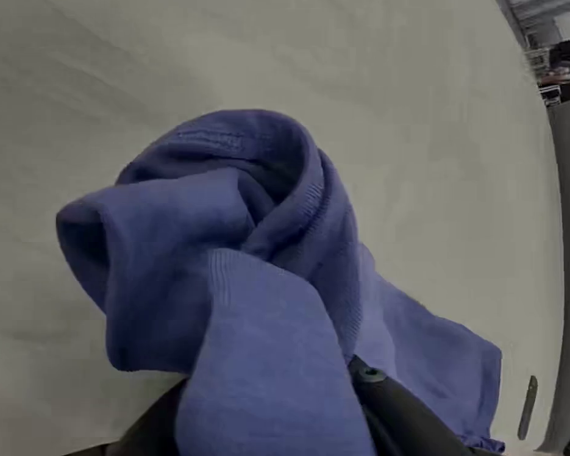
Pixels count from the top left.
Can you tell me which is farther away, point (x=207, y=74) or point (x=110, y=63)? Point (x=207, y=74).
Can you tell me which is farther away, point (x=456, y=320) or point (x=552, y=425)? Point (x=552, y=425).
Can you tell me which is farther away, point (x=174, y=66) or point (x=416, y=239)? Point (x=416, y=239).
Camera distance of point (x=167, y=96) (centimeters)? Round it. Around 18 centimetres.
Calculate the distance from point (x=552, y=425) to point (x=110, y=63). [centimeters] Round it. Around 138 centimetres.
